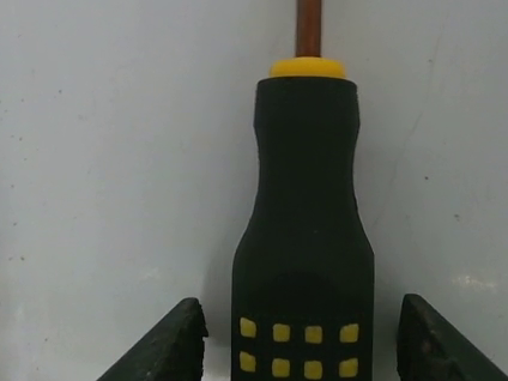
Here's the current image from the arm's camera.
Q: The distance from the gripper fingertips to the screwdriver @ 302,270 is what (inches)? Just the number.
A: 1.0
